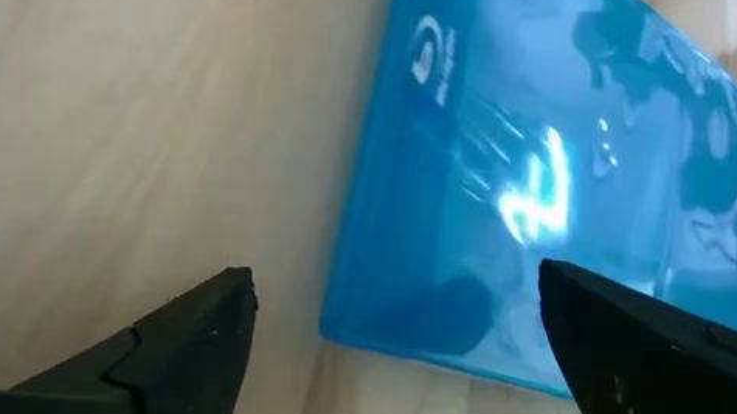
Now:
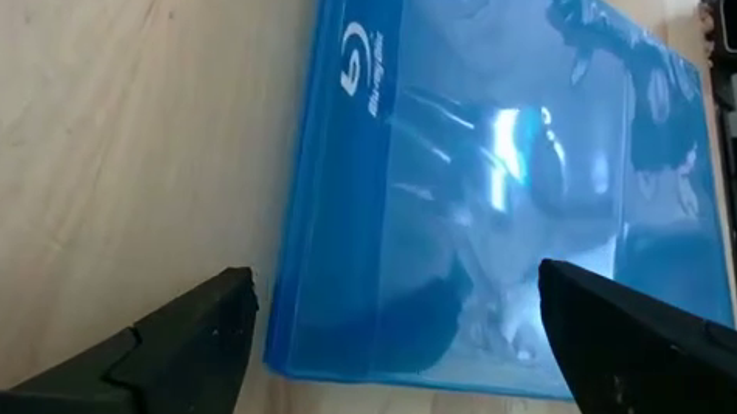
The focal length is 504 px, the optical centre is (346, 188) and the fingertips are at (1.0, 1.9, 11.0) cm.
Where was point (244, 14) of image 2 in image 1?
[320, 3]
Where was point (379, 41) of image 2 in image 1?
[451, 36]
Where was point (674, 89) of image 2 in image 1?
[732, 122]
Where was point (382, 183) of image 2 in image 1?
[443, 174]
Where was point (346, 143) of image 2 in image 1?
[411, 130]
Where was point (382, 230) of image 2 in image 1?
[440, 219]
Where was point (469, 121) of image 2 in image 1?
[520, 131]
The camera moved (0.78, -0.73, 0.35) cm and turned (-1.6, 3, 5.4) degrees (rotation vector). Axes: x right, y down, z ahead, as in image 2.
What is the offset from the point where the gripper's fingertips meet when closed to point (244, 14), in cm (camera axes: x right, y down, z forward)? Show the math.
In image 1: (320, 3)
Lens distortion: small
With the camera's turn undone = (320, 3) rotated by (1.6, -3, -5.4) degrees = (275, -10)
Disparity in x = 275 - 244 = 31 px
Pixels from centre = 275 - 346 = -71 px
Depth = (focal length × move right - pixels from centre × move ahead) / disparity = (504 × 0.78 - (-71) × 0.35) / 31 = (393.12 - (-24.85)) / 31 = 417.97 / 31 = 13.5 cm
Right of the camera = (x - centre x) × depth / focal length = (244 - 346) × 13.5 / 504 = -2.7 cm
Down from the camera = (y - centre y) × depth / focal length = (14 - 188) × 13.5 / 504 = -4.7 cm
From the fingertips = (right, down, depth) - fingertips = (-2.7, -4.7, 13.5) - (1.0, 1.9, 11.0) = (-3.7, -6.6, 2.5) cm
Between the fingers? no
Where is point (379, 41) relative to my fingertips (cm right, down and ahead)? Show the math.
In image 1: (451, 36)
Lens distortion: small
With the camera's turn undone = (451, 36) rotated by (1.6, -3, -5.4) degrees = (409, 14)
Disparity in x = 409 - 379 = 30 px
Pixels from centre = 409 - 346 = 63 px
Depth = (focal length × move right - pixels from centre × move ahead) / disparity = (504 × 0.78 - 63 × 0.35) / 30 = (393.12 - 22.05) / 30 = 371.07 / 30 = 12.4 cm
Right of the camera = (x - centre x) × depth / focal length = (379 - 346) × 12.4 / 504 = 0.8 cm
Down from the camera = (y - centre y) × depth / focal length = (41 - 188) × 12.4 / 504 = -3.6 cm
From the fingertips = (right, down, depth) - fingertips = (0.8, -3.6, 12.4) - (1.0, 1.9, 11.0) = (-0.2, -5.5, 1.4) cm
Between the fingers? no
